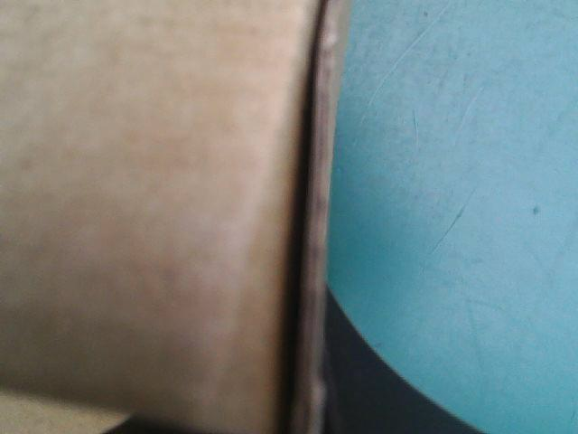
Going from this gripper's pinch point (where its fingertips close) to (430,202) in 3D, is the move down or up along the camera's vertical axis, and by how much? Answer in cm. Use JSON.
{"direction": "up", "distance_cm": 2.8}

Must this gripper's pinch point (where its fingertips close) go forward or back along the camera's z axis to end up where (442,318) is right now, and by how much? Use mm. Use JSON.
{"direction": "forward", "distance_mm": 119}

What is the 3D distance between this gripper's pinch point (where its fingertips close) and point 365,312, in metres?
0.137

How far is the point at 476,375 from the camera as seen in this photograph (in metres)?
0.239

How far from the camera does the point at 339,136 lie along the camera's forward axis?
250 mm

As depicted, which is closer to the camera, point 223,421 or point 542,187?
point 223,421

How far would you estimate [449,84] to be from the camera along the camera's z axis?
0.240 m

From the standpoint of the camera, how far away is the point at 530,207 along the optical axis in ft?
0.768

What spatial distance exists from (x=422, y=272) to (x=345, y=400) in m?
0.187

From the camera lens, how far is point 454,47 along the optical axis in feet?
0.785

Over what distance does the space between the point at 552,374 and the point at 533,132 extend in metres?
0.126

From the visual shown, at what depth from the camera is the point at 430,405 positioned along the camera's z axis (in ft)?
0.223

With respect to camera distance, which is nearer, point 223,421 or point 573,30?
point 223,421

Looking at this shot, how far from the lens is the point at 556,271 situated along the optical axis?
0.762ft

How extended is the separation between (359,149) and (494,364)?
13.4 cm

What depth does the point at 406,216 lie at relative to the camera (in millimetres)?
244

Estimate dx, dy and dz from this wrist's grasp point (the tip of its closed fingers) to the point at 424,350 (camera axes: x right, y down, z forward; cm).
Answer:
(7.3, 5.1, 12.1)

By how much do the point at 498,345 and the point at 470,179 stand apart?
0.089m

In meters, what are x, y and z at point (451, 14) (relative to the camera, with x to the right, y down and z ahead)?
(0.087, -0.096, 0.239)

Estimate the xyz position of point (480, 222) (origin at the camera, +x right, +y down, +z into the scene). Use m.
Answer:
(0.102, 0.014, 0.238)

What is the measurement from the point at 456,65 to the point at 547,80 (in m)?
0.046

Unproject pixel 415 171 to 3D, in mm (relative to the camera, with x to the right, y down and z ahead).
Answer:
(70, -13, 243)

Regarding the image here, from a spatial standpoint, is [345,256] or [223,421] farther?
[345,256]

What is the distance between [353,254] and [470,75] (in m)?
0.114

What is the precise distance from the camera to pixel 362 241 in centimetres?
24.9
